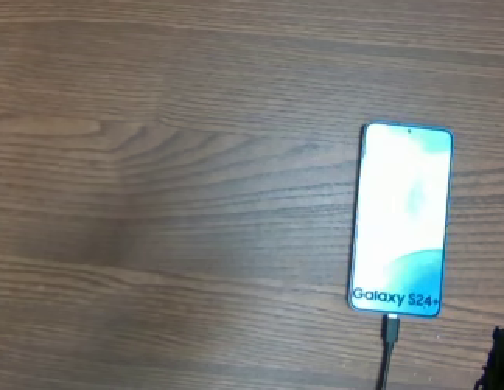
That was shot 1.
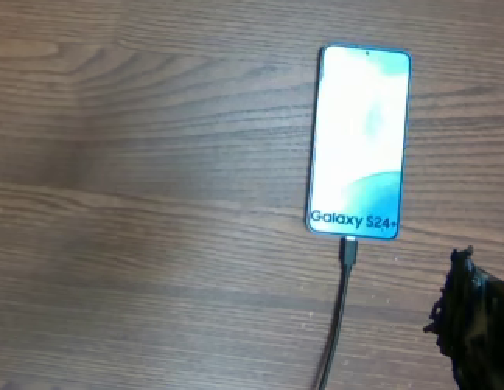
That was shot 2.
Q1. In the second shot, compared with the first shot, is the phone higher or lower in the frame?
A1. Higher.

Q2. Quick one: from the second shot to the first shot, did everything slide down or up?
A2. Down.

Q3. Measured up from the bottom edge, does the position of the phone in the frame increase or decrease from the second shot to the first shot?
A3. Decrease.

